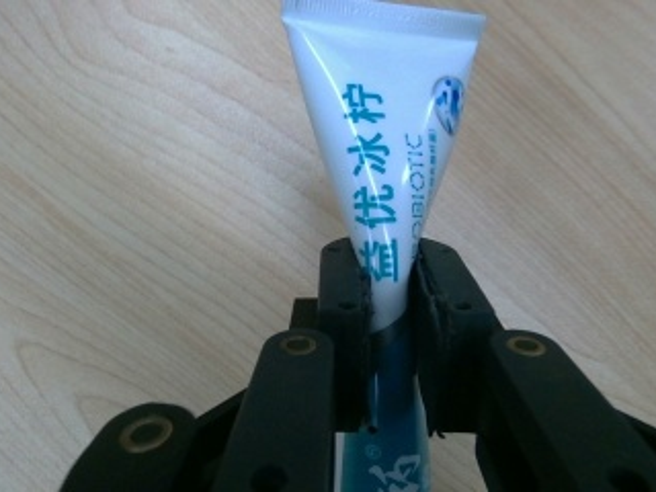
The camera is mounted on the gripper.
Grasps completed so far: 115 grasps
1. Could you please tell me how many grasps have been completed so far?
So far, 115 grasps have been completed.
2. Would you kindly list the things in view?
A squeezable tube, gripper fingers and a wood-grain surface.
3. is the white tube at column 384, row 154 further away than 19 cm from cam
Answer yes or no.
No.
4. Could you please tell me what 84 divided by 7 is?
It is 12.
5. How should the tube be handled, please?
Please hold it with a gentle grip, as squeezing it too hard could force out its contents.
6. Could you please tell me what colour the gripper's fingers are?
The gripper's fingers are black.
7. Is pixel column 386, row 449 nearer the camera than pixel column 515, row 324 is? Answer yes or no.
Yes.
